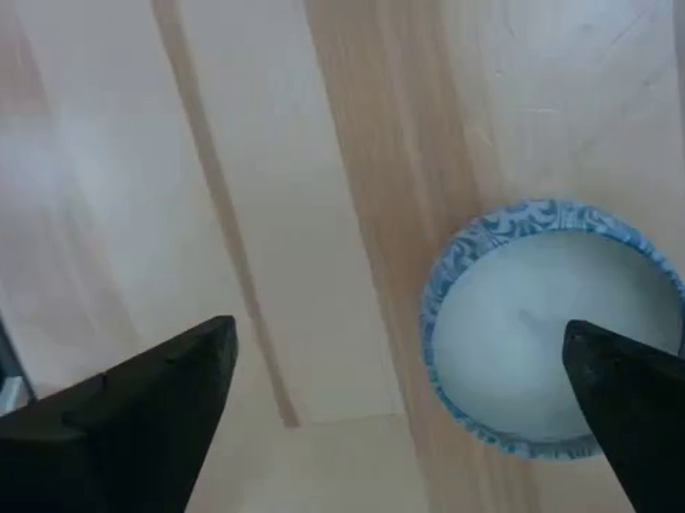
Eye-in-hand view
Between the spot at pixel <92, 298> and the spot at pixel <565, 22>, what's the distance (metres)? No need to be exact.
around 0.18m
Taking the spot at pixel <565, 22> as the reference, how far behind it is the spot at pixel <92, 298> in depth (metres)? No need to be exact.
around 0.06m
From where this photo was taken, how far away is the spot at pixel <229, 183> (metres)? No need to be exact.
around 0.15m
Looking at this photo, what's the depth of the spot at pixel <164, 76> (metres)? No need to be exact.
around 0.15m
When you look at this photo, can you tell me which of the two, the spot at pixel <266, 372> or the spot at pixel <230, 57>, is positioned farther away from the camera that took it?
the spot at pixel <266, 372>
